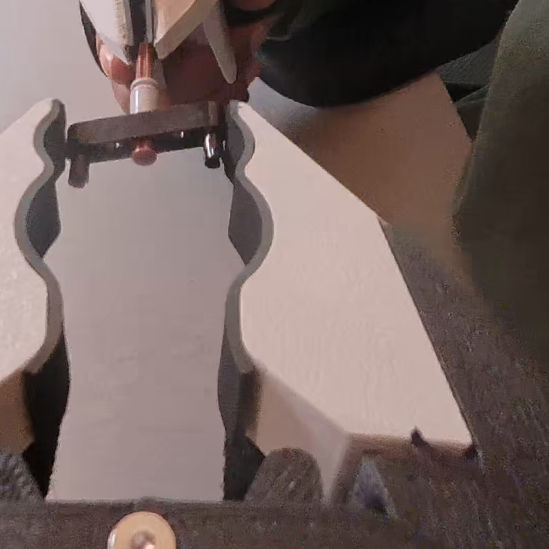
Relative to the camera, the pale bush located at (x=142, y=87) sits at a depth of 13.3 cm.
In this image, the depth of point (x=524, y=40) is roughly 27.7 cm.
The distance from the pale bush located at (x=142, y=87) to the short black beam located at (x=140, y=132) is 1.4 cm.
